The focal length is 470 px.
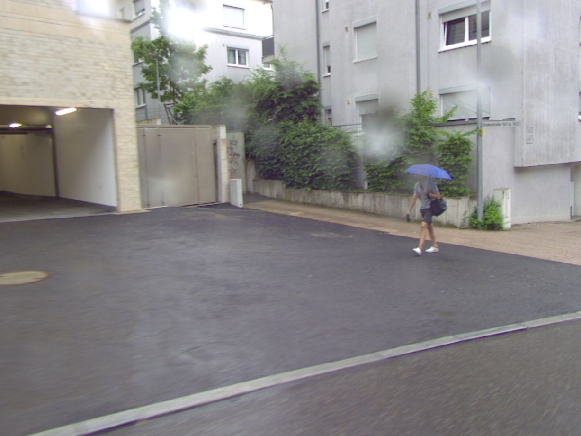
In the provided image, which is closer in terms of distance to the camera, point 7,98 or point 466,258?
point 466,258

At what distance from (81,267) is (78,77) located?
622 cm

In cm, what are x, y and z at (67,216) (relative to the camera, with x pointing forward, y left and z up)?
(1120, 534, 5)

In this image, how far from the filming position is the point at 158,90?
28.8m

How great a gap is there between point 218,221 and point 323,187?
21.5ft

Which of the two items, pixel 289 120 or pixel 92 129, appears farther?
pixel 289 120

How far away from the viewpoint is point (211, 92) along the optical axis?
853 inches

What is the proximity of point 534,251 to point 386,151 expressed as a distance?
224 inches

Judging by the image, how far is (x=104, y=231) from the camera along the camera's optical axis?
9.33 m

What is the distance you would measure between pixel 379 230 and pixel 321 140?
209 inches

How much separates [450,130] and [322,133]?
183 inches

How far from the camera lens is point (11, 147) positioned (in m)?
19.4

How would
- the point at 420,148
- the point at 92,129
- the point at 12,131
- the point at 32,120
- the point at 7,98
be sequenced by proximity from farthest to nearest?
the point at 12,131 > the point at 32,120 > the point at 420,148 > the point at 92,129 > the point at 7,98

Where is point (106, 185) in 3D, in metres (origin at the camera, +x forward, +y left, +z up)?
(12.65, 4.98, 0.86)

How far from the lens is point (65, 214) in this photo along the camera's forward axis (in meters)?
11.4

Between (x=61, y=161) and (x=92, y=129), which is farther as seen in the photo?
(x=61, y=161)

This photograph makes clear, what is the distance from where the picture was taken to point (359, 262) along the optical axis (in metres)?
8.12

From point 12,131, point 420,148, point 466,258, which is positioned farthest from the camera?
point 12,131

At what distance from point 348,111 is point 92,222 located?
37.5 ft

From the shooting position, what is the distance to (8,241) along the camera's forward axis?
8261 millimetres

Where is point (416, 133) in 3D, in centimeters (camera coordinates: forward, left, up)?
(1386, -375, 241)

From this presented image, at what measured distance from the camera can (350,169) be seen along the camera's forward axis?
16.3 meters

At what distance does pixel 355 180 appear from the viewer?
655 inches
